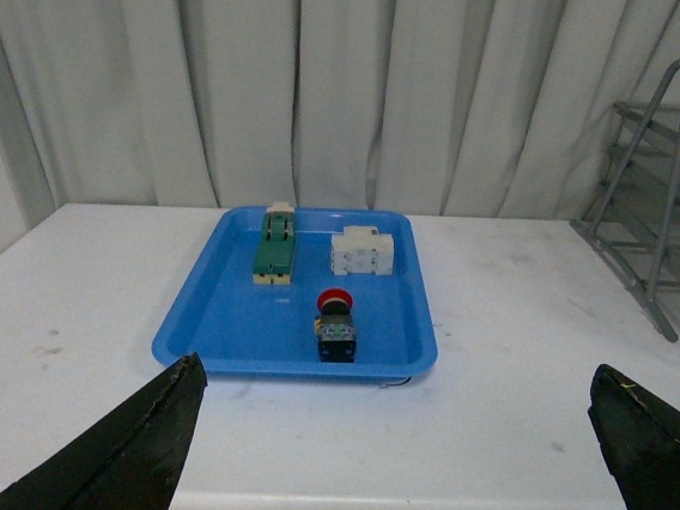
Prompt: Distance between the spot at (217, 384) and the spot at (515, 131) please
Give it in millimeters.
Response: Best guess: 519mm.

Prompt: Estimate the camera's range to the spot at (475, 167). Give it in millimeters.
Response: That's 694mm.

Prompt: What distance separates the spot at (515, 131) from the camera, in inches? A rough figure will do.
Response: About 26in.

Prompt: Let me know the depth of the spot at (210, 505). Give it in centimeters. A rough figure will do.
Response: That's 34cm.

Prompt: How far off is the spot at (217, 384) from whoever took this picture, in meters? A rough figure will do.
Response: Roughly 0.44m.

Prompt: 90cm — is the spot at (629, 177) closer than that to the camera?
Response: yes

